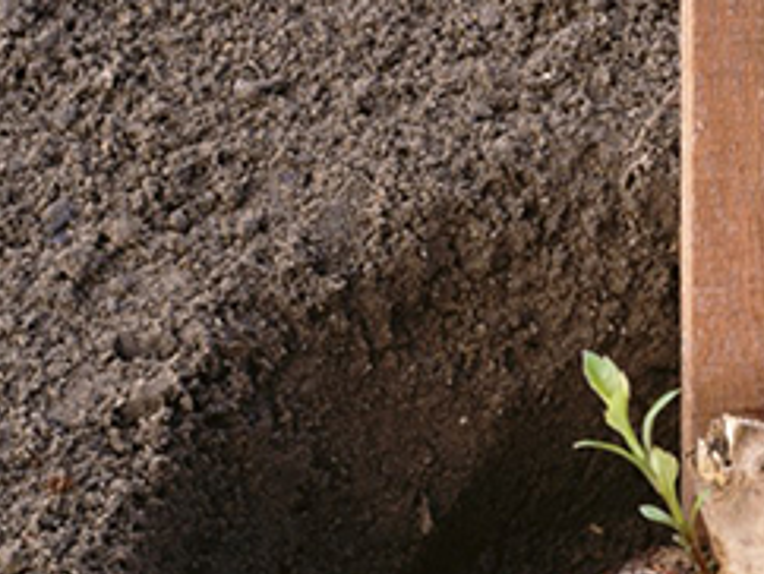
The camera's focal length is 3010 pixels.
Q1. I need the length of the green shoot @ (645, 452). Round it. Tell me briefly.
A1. Around 8 cm, longest side.

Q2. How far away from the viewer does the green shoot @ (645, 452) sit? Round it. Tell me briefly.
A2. Around 99 cm.

